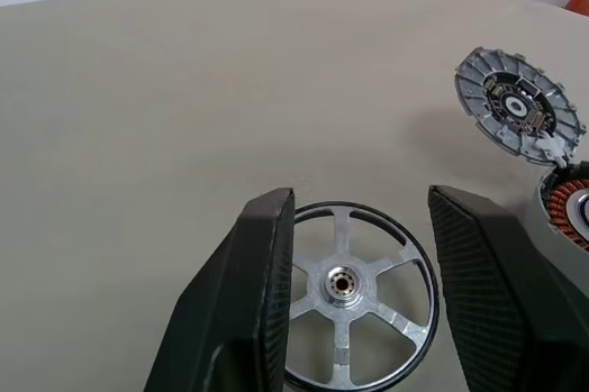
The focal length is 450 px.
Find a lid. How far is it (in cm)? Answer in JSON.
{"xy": [522, 110], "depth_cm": 28.6}
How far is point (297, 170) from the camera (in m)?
0.291
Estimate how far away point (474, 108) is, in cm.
26.6
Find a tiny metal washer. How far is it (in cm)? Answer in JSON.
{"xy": [342, 281], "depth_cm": 18.9}
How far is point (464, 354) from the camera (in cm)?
8.4
